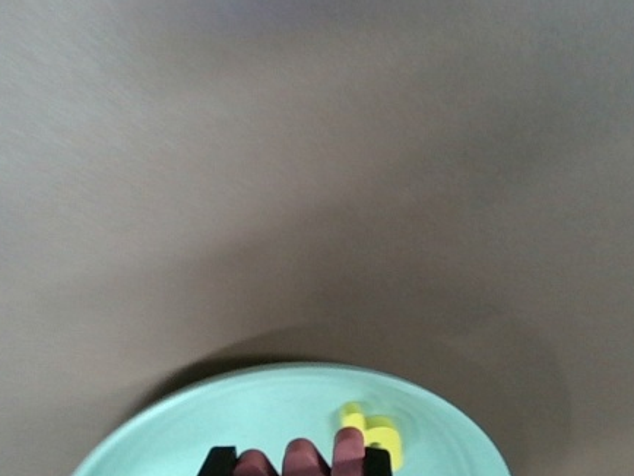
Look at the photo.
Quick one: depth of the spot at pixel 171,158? approximately 200 millimeters
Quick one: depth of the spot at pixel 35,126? approximately 192 millimeters
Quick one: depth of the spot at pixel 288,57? approximately 195 millimeters
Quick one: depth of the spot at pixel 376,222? approximately 216 millimeters
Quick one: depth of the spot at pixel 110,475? approximately 224 millimeters
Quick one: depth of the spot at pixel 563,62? approximately 205 millimeters
